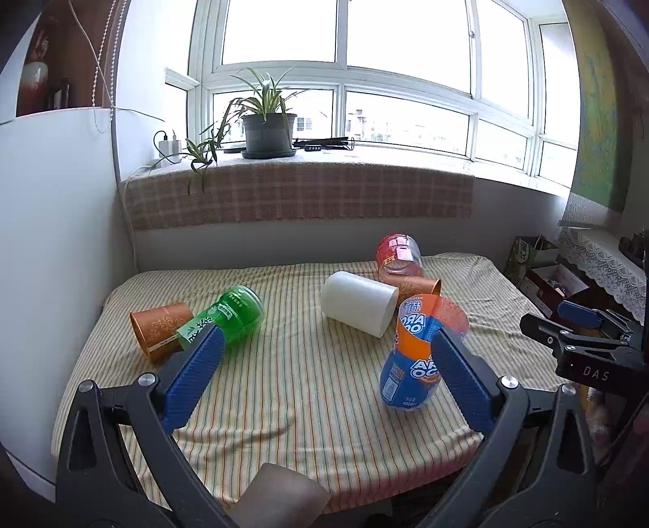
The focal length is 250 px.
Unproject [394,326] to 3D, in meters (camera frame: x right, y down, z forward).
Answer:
(0.103, 0.103, 0.358)

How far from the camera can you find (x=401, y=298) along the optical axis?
0.355 metres

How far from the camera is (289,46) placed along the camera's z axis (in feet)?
2.989

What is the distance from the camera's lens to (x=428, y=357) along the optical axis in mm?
186

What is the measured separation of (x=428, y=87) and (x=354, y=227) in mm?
1141

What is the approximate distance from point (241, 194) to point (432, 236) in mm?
506

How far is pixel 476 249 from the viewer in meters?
0.710

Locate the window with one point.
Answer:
[406, 81]

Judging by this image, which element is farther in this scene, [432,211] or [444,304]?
[432,211]

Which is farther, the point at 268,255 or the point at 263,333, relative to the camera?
the point at 268,255

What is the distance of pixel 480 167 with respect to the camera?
1.321 meters

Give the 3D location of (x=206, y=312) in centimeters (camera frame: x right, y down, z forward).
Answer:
(-15.0, 6.9, 28.5)

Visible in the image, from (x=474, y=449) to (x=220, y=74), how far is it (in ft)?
4.842

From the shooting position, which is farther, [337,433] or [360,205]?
[360,205]

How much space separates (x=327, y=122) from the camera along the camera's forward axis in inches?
46.24

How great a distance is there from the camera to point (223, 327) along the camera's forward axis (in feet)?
0.908

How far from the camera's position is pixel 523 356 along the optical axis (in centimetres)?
27.6

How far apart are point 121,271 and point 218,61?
107.0 centimetres

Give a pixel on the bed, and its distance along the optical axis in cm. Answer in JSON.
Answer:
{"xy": [304, 386], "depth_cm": 26.4}
